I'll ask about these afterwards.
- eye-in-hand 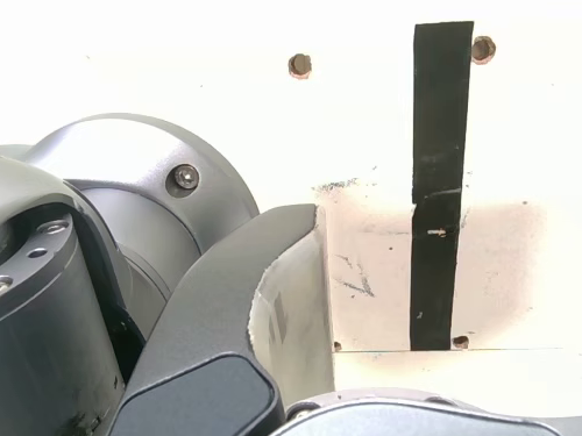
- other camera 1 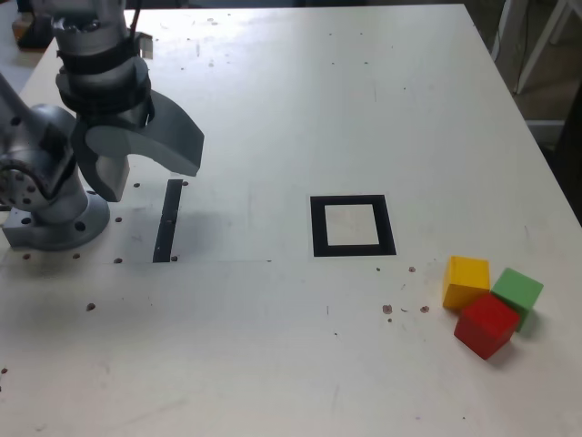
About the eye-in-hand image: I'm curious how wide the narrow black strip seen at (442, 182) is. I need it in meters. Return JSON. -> {"estimate_m": 0.020}
